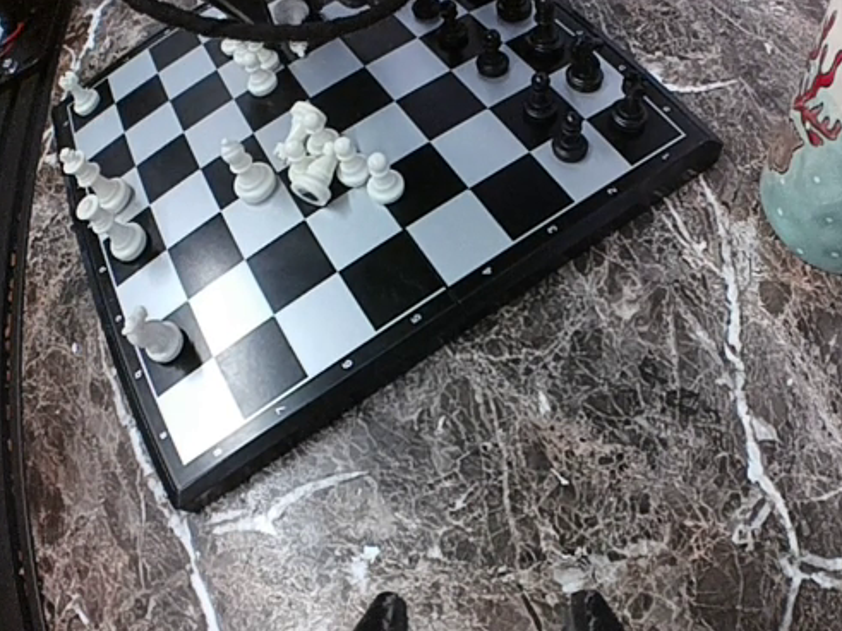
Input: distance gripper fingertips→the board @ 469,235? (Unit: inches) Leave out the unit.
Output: 6.5
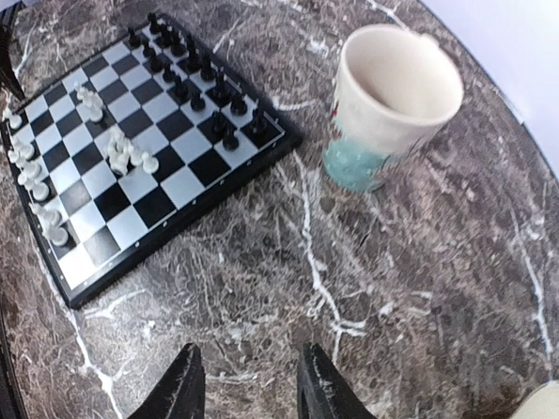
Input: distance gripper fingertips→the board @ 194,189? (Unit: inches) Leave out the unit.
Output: 8.5
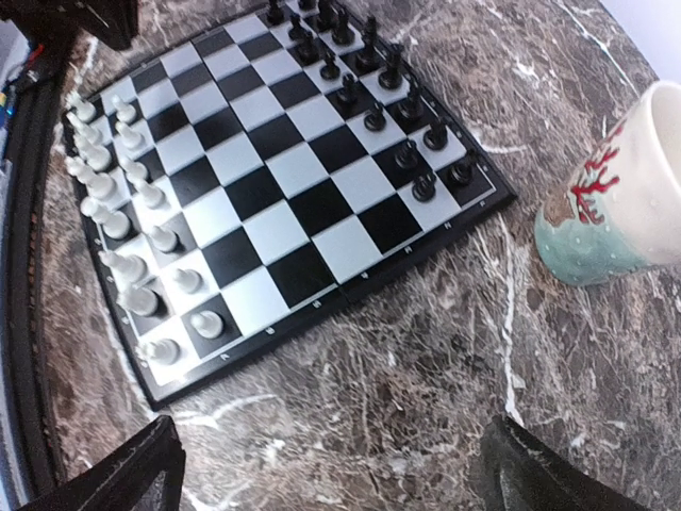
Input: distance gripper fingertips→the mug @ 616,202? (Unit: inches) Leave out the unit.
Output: 6.7
